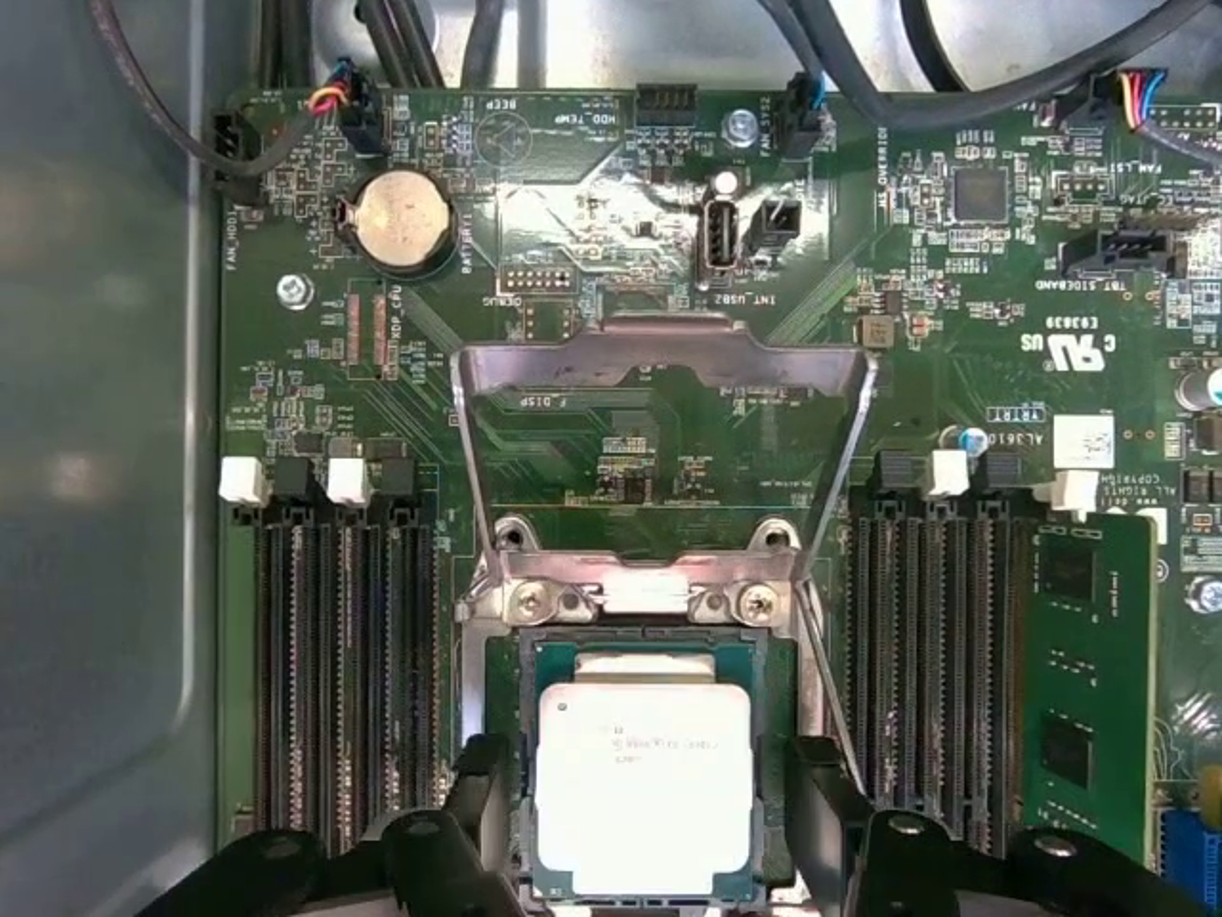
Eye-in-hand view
Where along the depth axis is the chip at (982,190), counting from the camera?
(A) 16.1 centimetres (B) 1.7 centimetres (C) 3.6 centimetres (D) 7.6 centimetres

A

how wide would u say the chip at (982,190) is
Use centimeters.

1.2 centimetres

